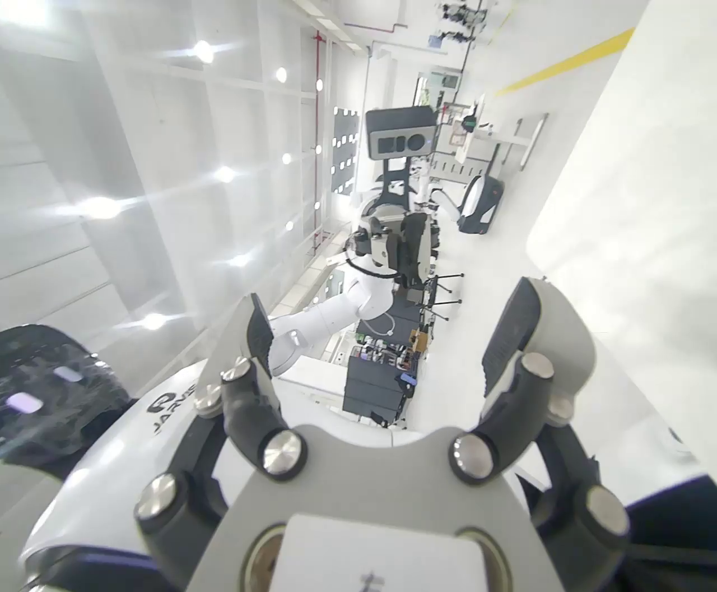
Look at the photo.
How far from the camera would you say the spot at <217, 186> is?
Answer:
4.88 m
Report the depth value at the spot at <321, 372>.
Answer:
6.19 m
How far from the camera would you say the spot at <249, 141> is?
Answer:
5.33 m
